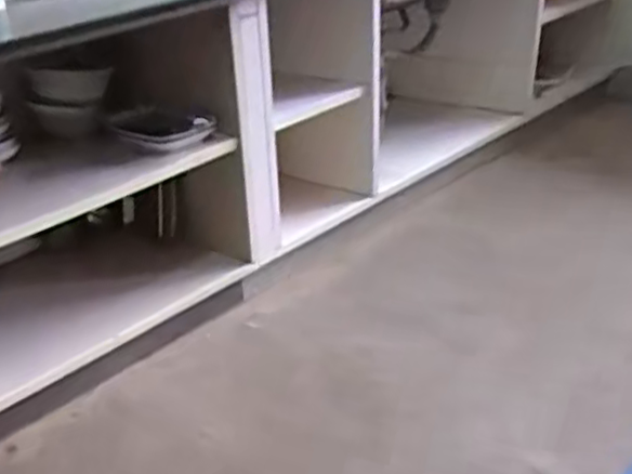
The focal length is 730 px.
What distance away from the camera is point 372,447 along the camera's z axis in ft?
4.57

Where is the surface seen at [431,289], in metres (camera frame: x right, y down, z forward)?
(0.284, 0.138, 1.892)

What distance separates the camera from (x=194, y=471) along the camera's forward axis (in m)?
1.37

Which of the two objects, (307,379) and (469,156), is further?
(469,156)

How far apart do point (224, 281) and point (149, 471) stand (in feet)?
2.00

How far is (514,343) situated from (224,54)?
0.94 m

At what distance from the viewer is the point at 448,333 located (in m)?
1.79

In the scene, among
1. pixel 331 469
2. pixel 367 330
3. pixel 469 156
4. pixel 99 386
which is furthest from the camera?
pixel 469 156

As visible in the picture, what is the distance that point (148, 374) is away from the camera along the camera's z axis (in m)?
1.66

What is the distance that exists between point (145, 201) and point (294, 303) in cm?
51.3

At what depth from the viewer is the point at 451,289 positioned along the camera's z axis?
190.0cm

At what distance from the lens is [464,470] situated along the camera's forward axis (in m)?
1.33

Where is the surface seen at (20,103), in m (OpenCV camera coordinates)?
(-0.737, -0.332, 1.759)

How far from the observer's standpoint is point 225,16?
1.55m

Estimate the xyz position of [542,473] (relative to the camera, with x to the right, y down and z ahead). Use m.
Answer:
(0.386, 0.411, 1.289)

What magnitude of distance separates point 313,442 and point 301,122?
900 millimetres

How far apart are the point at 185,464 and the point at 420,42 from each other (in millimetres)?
1772

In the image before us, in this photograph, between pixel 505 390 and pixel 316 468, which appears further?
pixel 505 390

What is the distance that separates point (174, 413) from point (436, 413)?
1.821 ft

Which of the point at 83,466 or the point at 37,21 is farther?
the point at 37,21

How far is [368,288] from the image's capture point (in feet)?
6.19

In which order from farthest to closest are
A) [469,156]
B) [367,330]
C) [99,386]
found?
[469,156]
[367,330]
[99,386]

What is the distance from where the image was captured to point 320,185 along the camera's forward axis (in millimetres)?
2299
